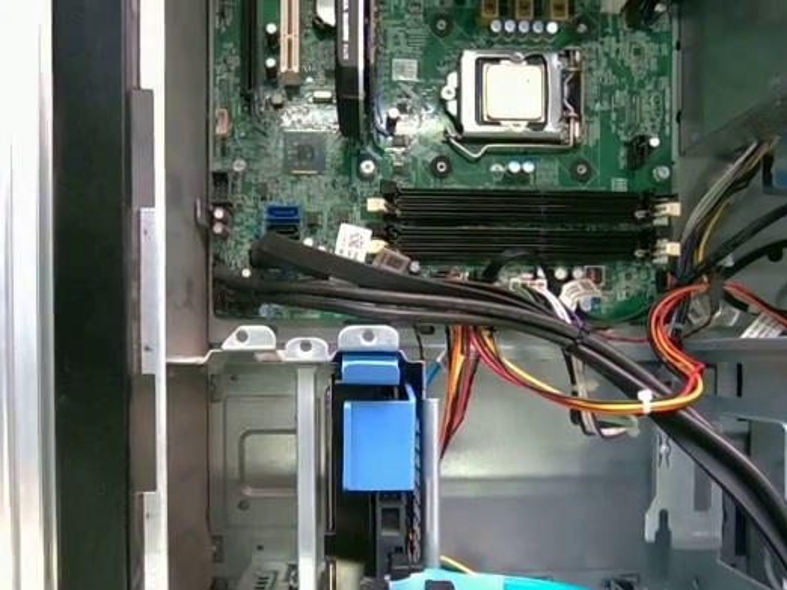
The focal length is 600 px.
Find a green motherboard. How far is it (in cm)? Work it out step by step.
Location: (279, 150)
Edge pixels: (210, 133), (671, 133)
Size in the image = 671 - 210 = 461 px
Physical size ≈ 24.6 cm
Depth = focal length * physical size / size in the image = 600 * 24.6 / 461 = 32.0 cm
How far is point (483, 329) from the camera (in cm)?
25.8
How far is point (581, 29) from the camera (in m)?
0.314
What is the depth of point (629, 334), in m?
0.317
